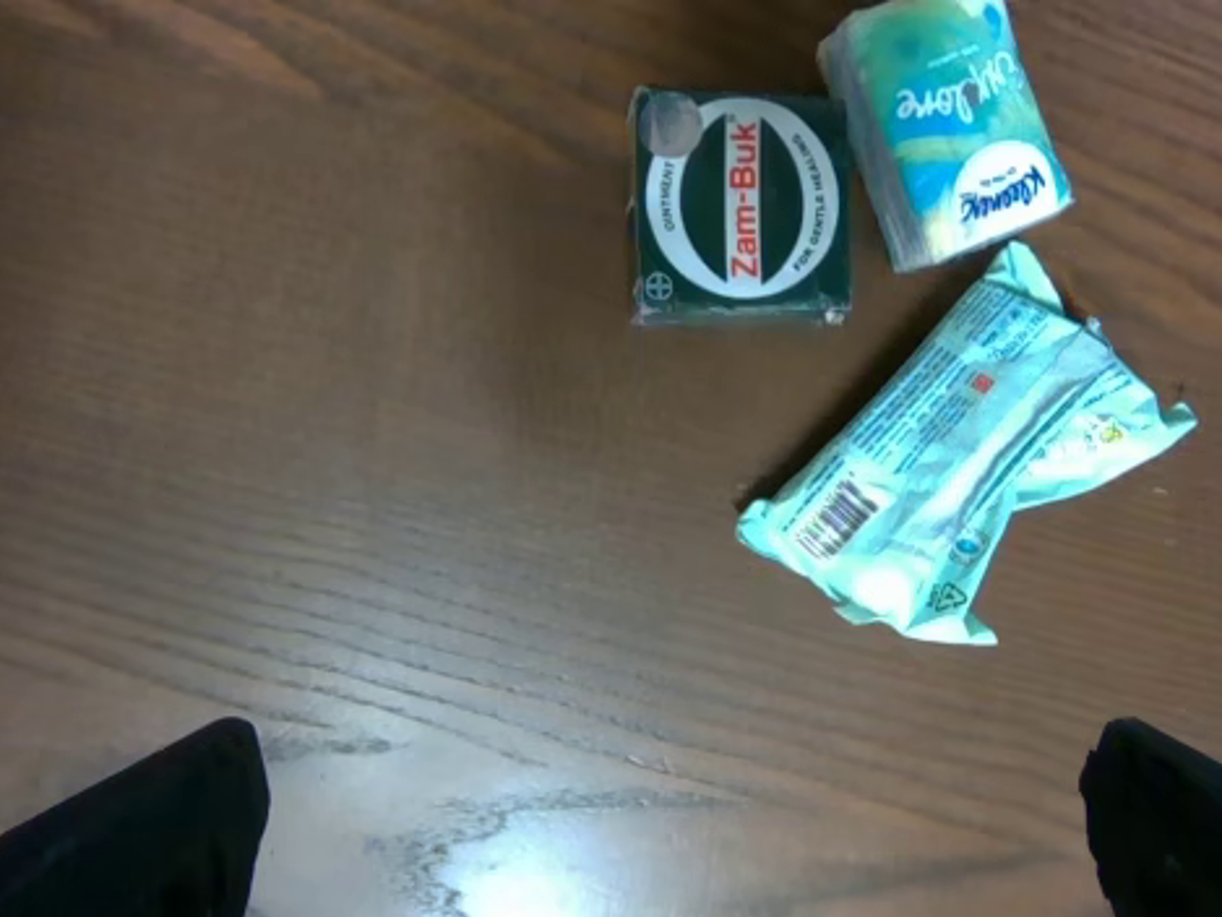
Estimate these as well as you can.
Would you mind estimating how wide the small box at (743, 155) is? Answer: 6 centimeters
Tell me how far into the scene the barcode sits, measured from the camera. Answer: 24 centimeters
